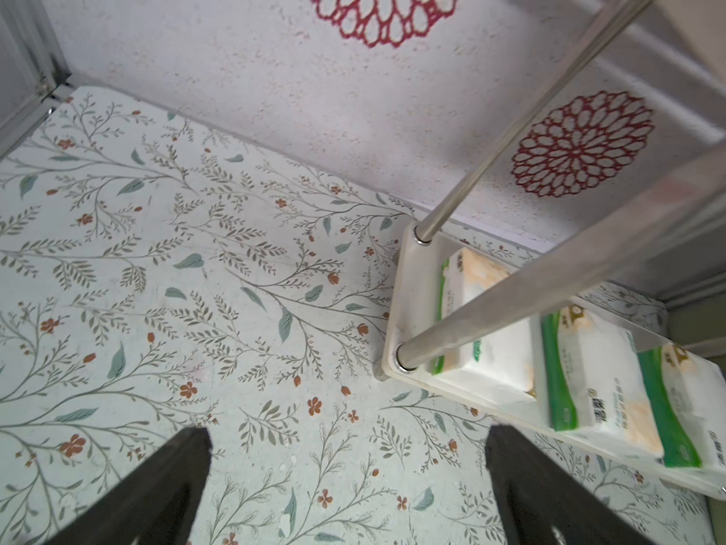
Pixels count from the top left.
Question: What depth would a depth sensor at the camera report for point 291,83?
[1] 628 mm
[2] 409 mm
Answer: [2] 409 mm

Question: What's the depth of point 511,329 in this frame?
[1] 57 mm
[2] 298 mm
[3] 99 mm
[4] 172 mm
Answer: [2] 298 mm

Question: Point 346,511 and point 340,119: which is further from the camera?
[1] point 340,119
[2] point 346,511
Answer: [1] point 340,119

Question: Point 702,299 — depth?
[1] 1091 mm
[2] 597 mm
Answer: [2] 597 mm

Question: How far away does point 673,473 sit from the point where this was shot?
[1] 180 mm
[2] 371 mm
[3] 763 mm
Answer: [2] 371 mm

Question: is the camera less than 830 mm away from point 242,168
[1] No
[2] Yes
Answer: [2] Yes

